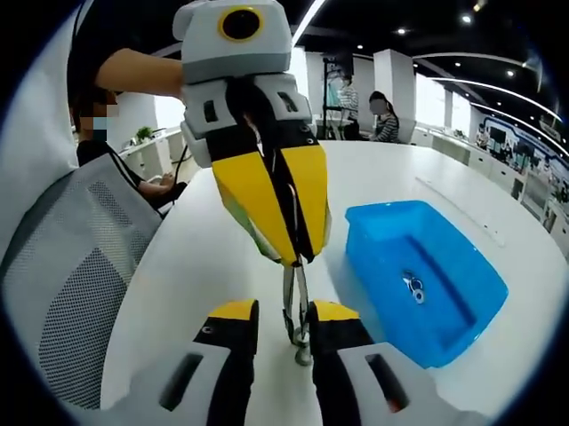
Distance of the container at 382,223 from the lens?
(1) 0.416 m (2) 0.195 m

2

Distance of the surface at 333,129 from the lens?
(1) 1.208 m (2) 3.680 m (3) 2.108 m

3

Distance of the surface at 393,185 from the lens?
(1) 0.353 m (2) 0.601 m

1

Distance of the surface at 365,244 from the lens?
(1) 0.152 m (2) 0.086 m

1

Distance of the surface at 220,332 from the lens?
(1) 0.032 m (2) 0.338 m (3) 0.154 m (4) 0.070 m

4

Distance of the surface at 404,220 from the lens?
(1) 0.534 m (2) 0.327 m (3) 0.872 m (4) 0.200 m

4

